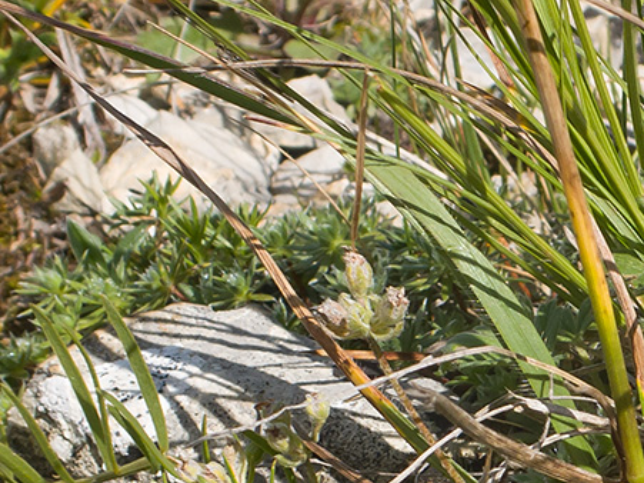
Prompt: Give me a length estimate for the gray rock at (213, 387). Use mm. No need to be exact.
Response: 97

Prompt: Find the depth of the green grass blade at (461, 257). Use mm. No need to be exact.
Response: 309

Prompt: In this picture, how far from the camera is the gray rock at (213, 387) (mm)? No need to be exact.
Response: 357

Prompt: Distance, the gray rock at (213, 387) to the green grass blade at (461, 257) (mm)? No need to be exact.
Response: 83

